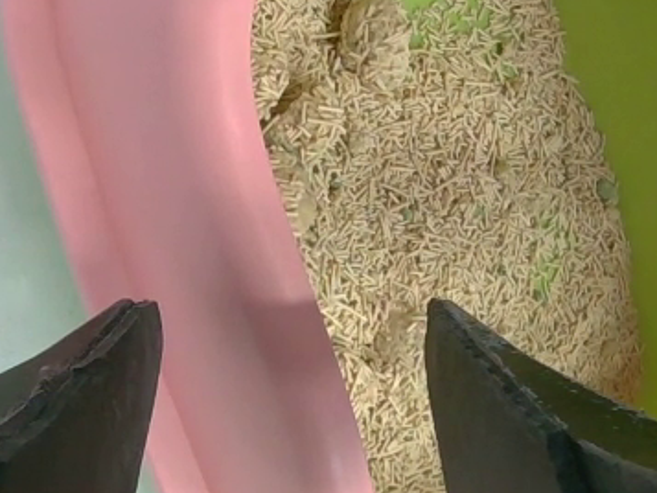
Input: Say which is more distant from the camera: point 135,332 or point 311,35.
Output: point 311,35
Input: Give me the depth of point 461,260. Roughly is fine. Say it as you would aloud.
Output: thirty-two centimetres
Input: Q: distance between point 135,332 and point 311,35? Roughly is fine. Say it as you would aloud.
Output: eighteen centimetres
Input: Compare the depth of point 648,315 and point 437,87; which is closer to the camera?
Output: point 437,87
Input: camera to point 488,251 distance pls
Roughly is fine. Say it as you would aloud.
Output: thirty-three centimetres
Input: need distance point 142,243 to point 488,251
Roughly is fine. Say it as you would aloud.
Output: twenty centimetres
